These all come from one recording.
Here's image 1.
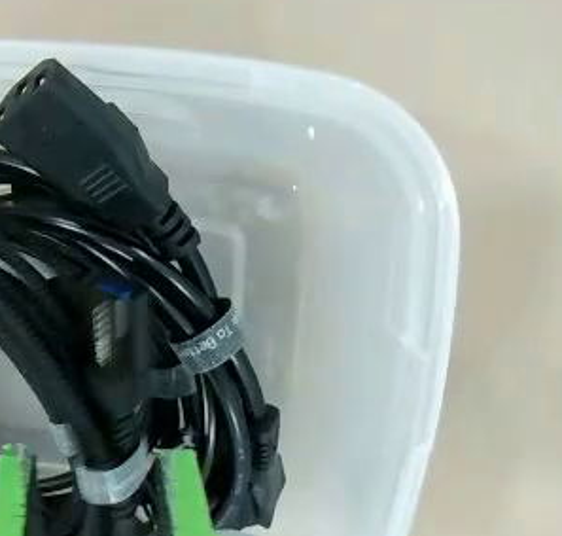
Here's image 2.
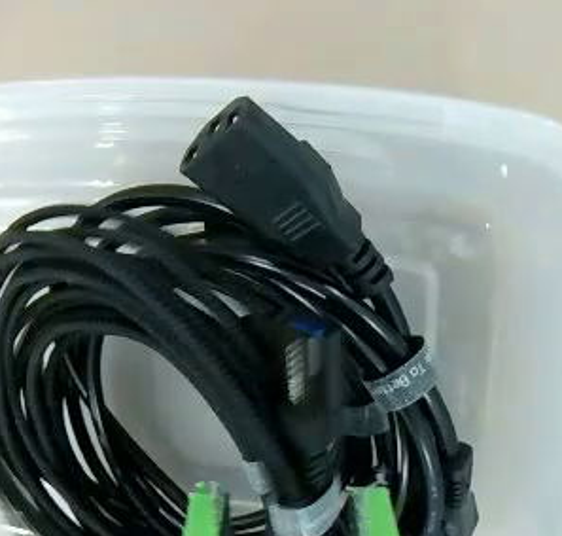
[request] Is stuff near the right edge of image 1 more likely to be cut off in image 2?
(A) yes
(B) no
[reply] A
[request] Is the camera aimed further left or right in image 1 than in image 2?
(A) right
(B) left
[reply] A
